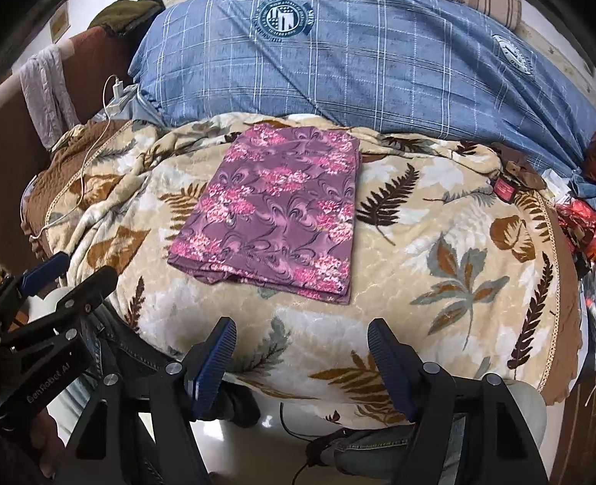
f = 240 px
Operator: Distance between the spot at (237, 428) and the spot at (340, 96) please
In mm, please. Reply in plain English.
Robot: The estimated distance from the spot at (340, 96) to the spot at (237, 428) is 879 mm.
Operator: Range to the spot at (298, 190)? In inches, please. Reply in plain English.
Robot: Along the camera's viewing axis, the spot at (298, 190) is 11.6 in out.
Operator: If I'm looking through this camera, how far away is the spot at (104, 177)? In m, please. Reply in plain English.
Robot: Measured from the camera, the spot at (104, 177) is 0.371 m away.
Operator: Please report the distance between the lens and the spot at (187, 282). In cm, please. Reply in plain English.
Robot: The spot at (187, 282) is at a depth of 27.9 cm.
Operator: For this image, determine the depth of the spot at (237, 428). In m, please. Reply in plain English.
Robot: The distance between the lens and the spot at (237, 428) is 0.483 m.
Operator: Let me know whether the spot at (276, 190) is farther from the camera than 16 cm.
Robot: yes
